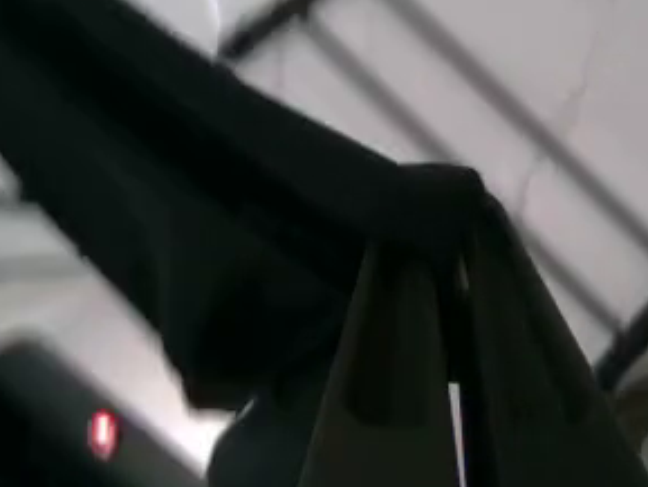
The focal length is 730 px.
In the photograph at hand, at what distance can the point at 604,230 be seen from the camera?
42.41 inches

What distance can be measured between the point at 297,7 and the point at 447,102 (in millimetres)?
267

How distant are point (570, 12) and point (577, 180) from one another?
0.959 feet

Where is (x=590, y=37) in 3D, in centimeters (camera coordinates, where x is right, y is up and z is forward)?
(43.8, 33.8, 115.2)

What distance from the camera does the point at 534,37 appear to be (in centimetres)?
114.1

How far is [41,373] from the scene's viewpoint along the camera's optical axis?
713 mm

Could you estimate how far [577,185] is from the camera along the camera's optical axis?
1090mm

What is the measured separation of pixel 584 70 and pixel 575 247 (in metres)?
0.297

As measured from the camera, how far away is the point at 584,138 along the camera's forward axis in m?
1.111

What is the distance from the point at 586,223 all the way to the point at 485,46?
1.050 feet

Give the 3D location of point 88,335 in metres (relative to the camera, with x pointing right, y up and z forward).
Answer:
(-0.227, -0.089, 0.724)

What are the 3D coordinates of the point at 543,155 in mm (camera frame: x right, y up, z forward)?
(339, 135, 1096)

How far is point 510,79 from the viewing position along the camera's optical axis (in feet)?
3.675

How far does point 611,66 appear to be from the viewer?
1143 millimetres

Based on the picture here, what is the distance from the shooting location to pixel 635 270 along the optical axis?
42.05 inches

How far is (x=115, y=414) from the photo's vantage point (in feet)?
2.328
